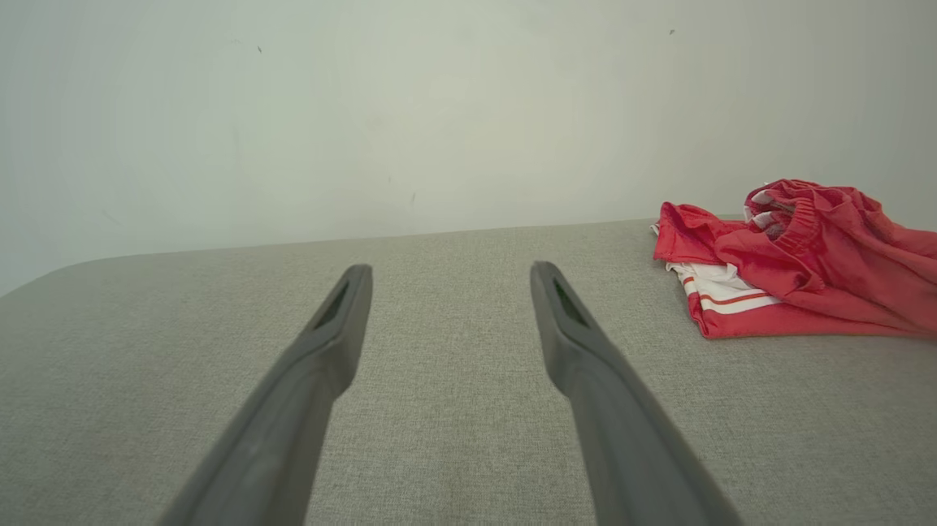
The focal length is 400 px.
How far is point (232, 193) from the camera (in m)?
0.684
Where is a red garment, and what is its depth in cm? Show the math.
Pixel: (882, 275)
Opposite edges: (817, 313), (834, 188)
Size in the image = √((834 − 817)² + (313 − 188)²) = 126 px
Actual size ≈ 9.2 cm
Depth = focal length × actual size ÷ size in the image = 400 × 9.2 ÷ 126 = 29.2 cm
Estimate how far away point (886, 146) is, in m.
0.553
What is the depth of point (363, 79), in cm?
58.3
